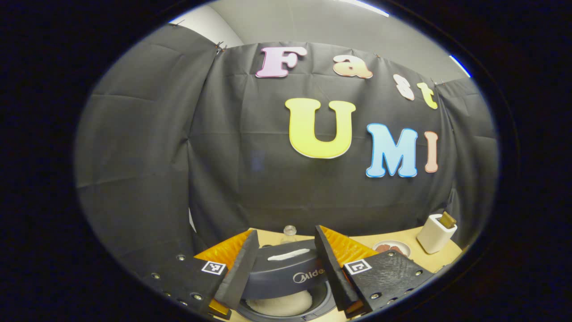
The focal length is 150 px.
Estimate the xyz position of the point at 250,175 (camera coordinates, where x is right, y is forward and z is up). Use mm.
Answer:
(-177, 692, -68)

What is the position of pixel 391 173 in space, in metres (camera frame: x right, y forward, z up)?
(0.585, 0.629, -0.064)

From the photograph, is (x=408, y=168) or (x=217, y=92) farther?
(x=217, y=92)

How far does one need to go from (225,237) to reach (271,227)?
1.162 ft

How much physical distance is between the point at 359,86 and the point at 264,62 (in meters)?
0.62

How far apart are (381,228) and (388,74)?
3.831ft

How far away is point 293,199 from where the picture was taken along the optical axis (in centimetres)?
68.4

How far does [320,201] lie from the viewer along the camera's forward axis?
675 mm

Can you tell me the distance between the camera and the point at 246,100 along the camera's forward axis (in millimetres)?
700

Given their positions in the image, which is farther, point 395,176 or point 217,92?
point 217,92

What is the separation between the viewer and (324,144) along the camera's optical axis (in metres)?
0.65

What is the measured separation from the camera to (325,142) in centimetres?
65.3

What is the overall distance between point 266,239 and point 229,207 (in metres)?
0.29

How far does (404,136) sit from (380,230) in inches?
26.20

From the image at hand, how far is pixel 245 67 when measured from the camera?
0.71 m

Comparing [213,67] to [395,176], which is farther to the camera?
[213,67]

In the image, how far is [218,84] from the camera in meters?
0.70

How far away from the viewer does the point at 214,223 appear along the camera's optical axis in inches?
29.00

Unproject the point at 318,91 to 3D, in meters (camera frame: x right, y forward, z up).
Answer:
(0.179, 0.668, 0.439)

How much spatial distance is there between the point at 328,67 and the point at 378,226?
1137 mm

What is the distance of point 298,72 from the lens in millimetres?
686
